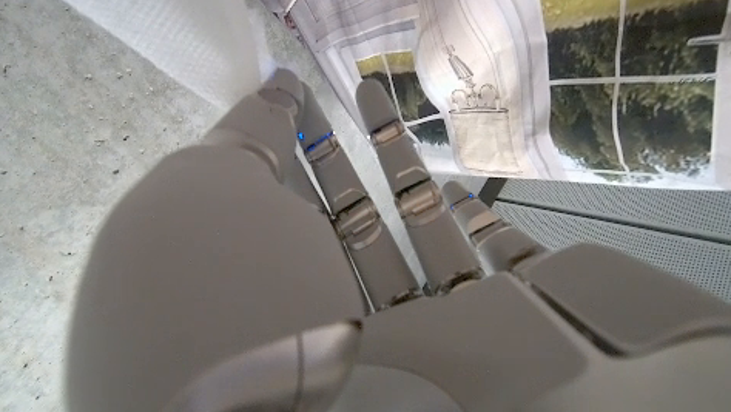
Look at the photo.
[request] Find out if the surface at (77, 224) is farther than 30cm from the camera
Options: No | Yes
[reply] Yes
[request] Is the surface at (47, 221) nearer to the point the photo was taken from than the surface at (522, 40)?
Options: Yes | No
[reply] No
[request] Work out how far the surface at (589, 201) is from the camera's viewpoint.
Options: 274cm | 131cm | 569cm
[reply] 131cm
